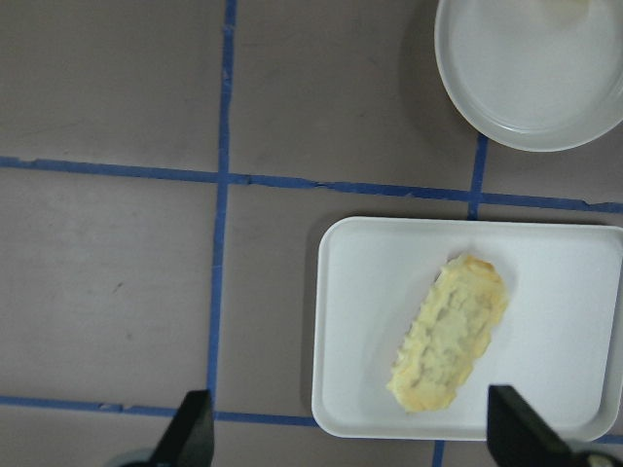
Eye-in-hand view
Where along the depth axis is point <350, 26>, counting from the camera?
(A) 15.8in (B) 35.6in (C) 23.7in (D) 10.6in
(A)
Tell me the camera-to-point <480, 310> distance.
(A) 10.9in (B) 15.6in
(B)
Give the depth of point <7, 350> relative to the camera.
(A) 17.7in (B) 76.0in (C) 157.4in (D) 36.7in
(A)
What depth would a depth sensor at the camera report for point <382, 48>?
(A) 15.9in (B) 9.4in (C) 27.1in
(A)
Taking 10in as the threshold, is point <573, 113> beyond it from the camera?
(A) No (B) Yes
(B)
